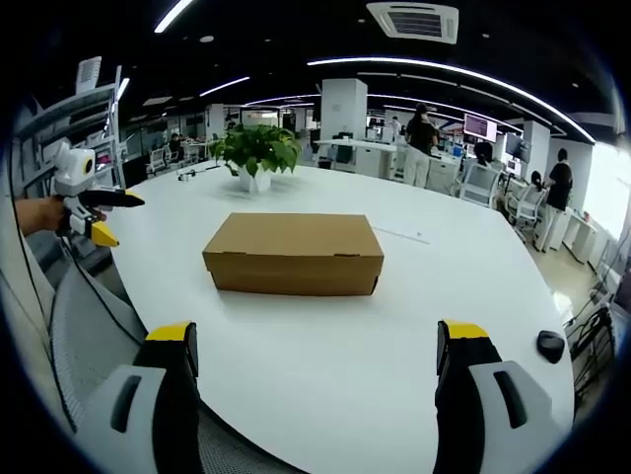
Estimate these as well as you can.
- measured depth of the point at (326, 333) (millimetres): 289
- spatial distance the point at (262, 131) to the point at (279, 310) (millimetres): 651
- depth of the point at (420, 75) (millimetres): 3306
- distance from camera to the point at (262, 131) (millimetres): 701
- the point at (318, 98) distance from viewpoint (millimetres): 5184
